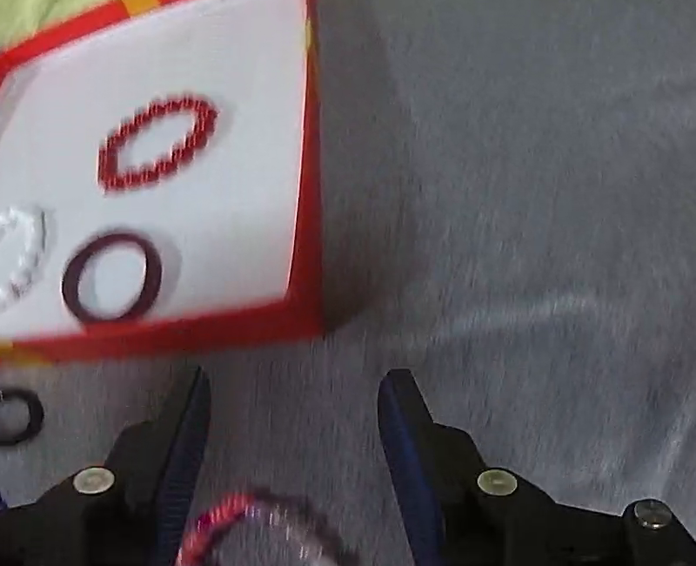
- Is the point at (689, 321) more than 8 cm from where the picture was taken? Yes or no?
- yes
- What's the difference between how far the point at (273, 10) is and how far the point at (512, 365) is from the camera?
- approx. 13.3 cm
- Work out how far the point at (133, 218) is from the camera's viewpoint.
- approx. 23.2 cm
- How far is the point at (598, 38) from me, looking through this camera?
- approx. 23.9 cm
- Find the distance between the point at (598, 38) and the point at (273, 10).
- approx. 19.5 cm
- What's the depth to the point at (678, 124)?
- approx. 20.1 cm
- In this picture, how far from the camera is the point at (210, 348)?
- approx. 18.7 cm
